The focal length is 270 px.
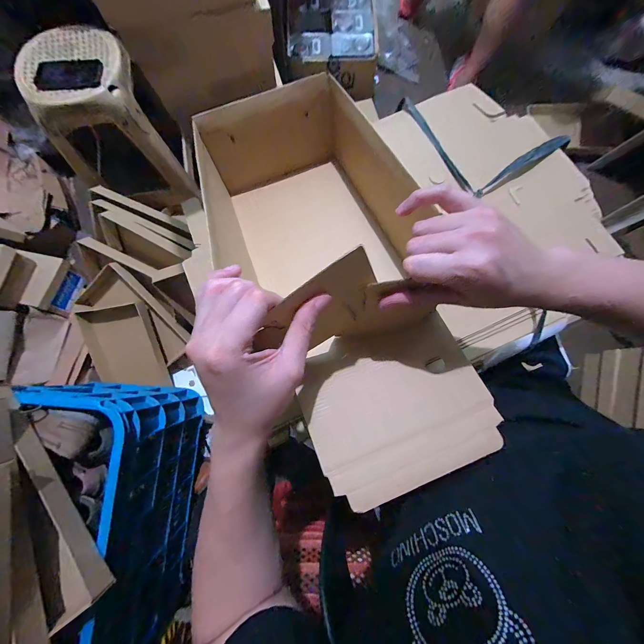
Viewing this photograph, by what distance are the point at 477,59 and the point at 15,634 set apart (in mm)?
1773

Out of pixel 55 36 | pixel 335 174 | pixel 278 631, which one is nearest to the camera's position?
pixel 278 631

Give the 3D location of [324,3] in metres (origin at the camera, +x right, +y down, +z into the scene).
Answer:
(0.010, -1.200, 1.034)

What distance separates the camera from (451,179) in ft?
1.494

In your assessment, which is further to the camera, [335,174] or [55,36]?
[55,36]

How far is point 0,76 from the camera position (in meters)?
0.899

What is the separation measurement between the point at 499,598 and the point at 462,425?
0.474ft

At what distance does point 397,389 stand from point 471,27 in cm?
187.7

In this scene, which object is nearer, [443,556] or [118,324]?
[443,556]

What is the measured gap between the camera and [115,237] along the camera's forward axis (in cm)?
86.6

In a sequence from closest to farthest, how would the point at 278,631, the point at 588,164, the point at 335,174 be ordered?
1. the point at 278,631
2. the point at 335,174
3. the point at 588,164

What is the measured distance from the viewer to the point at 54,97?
68.2 centimetres

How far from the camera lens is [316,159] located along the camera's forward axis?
45.4 cm

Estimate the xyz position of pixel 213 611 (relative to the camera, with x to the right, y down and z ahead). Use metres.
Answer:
(-0.105, 0.280, 0.266)

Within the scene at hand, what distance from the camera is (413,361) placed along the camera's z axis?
328mm

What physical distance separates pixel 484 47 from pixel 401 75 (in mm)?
342

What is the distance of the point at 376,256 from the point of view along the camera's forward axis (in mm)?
405

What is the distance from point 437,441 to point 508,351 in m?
0.199

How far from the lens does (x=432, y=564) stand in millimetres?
204

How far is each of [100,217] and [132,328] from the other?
381 millimetres

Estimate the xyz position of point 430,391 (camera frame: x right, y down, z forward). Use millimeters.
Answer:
(125, 80, 315)

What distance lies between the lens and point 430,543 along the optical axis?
0.219m

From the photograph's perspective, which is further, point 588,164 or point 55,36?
point 588,164
